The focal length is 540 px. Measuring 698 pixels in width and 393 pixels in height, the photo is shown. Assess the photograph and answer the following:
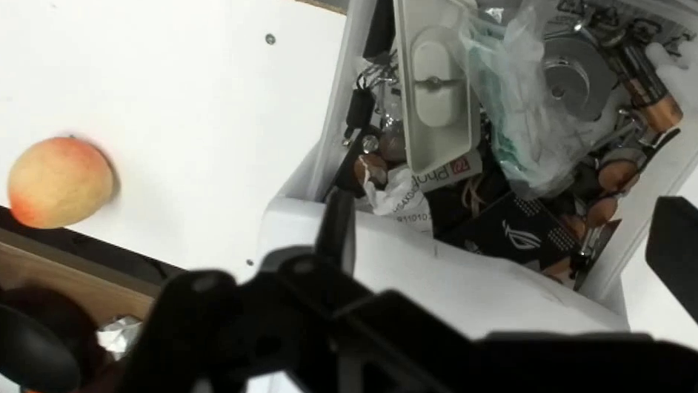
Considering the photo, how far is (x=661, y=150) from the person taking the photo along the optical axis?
23.0 centimetres

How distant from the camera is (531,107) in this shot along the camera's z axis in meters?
0.213

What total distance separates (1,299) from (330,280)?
797 mm

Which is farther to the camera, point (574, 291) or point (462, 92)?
point (574, 291)

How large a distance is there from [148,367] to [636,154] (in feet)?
0.742

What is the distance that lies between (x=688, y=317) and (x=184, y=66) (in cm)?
44.3

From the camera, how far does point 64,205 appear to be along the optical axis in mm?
475

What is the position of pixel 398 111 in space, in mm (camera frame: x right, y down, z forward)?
(24, -41, 259)

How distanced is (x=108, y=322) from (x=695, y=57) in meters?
0.790

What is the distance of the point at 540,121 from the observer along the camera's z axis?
222 millimetres

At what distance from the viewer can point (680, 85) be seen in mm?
210

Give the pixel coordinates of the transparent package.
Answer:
(536, 108)

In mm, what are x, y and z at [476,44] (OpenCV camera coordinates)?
(53, -63, 220)

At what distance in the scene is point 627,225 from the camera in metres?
0.248

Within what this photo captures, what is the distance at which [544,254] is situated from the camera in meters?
0.271

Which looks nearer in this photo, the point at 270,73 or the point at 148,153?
the point at 270,73

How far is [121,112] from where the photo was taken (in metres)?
0.480

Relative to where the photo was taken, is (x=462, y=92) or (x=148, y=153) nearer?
(x=462, y=92)
